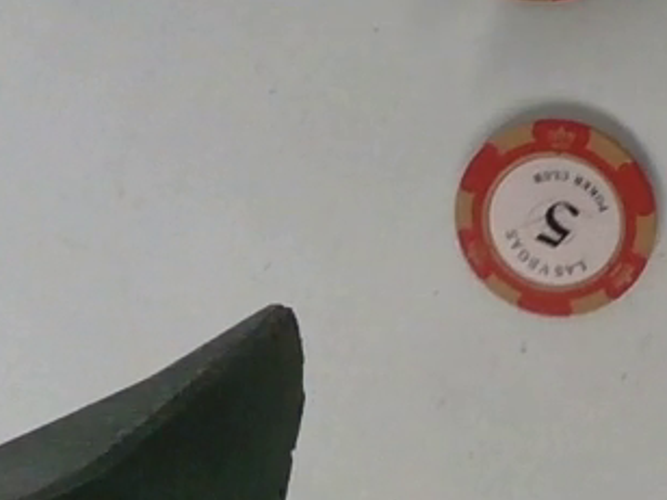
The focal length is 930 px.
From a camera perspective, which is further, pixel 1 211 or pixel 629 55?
pixel 1 211

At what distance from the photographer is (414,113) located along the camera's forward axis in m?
0.185

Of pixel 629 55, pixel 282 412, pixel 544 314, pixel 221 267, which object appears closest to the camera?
pixel 282 412

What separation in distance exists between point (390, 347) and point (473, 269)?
27 mm

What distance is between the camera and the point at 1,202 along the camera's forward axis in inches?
9.09

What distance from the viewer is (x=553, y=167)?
0.176m

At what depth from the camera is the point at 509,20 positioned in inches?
6.78

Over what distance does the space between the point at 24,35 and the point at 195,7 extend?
0.041 meters

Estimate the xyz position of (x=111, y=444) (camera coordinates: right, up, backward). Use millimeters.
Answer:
(-20, -18, -95)

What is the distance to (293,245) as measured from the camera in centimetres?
20.5

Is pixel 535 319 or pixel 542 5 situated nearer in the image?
pixel 542 5

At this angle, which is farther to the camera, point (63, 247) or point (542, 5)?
point (63, 247)

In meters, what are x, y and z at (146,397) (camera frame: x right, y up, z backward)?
(-0.020, -0.016, -0.110)

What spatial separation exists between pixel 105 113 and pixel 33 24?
0.077 ft

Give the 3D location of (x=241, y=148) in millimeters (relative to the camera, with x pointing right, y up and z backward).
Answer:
(-18, 21, -203)

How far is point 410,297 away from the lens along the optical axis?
0.650ft

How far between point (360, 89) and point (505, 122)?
0.030m

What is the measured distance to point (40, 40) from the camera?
21.4 centimetres

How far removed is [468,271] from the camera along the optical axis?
19.1 cm

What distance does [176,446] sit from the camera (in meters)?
0.102

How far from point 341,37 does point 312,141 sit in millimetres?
22

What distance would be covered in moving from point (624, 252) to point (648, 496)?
56mm

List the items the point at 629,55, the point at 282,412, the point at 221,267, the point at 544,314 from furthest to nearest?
1. the point at 221,267
2. the point at 544,314
3. the point at 629,55
4. the point at 282,412
